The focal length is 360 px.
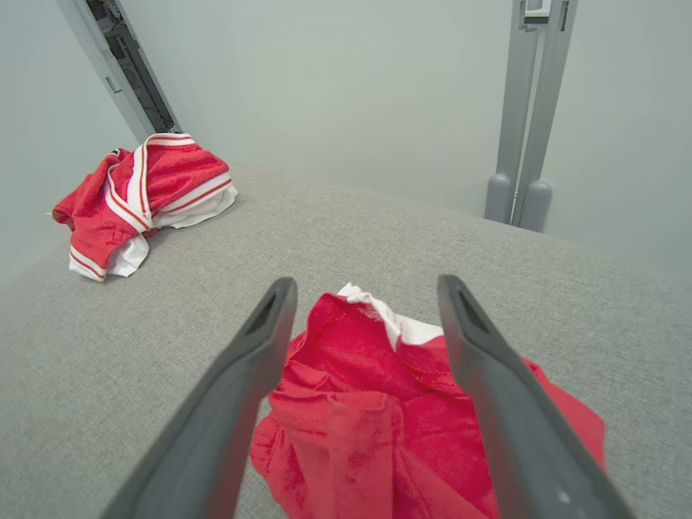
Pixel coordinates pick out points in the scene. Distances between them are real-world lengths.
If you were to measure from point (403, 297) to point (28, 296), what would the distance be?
0.44m

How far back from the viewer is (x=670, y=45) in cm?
39.8

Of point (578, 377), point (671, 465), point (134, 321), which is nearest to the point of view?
point (671, 465)

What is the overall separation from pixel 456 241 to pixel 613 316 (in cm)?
14.2

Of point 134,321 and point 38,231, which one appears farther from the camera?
point 38,231

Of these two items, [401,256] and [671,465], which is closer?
[671,465]

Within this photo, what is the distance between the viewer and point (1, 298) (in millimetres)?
431

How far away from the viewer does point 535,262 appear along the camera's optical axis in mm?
313

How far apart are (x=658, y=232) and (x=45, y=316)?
2.734 feet

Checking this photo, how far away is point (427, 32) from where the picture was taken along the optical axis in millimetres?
557

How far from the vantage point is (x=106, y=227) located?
385 millimetres

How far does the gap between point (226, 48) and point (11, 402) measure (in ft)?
2.66

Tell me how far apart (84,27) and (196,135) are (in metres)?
0.42

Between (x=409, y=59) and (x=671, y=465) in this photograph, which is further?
(x=409, y=59)

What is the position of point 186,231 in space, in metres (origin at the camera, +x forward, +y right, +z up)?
(0.438, -0.195, 0.035)

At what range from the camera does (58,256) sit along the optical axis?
477 mm

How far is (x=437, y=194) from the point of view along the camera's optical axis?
0.75m

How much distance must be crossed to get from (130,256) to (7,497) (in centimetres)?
22.8

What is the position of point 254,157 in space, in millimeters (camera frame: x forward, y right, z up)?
(1044, -267, 298)

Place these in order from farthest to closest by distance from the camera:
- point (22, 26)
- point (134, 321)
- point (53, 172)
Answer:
1. point (53, 172)
2. point (22, 26)
3. point (134, 321)

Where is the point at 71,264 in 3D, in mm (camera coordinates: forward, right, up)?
(397, -306, -5)

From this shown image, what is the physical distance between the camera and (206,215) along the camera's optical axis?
17.54 inches

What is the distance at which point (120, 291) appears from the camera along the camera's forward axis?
1.230ft
